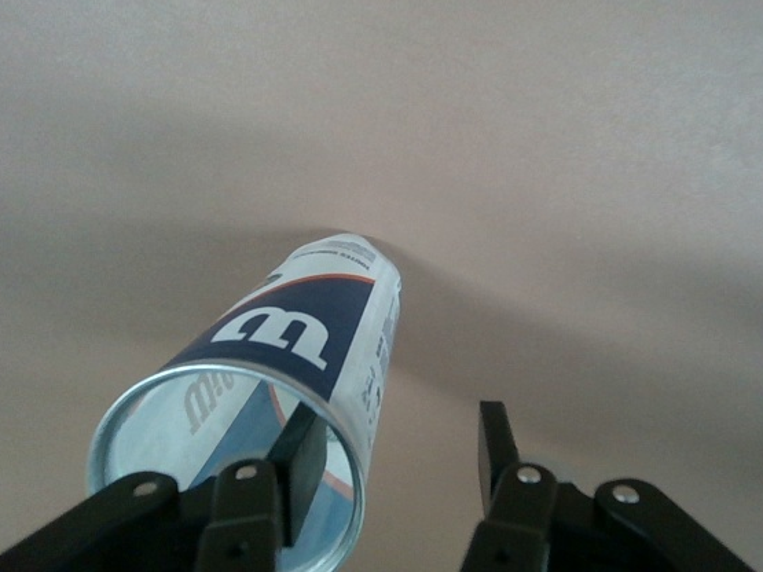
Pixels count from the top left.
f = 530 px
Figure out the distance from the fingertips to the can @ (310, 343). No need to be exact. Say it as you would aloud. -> Four centimetres.
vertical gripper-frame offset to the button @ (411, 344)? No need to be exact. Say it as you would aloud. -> Button not found.
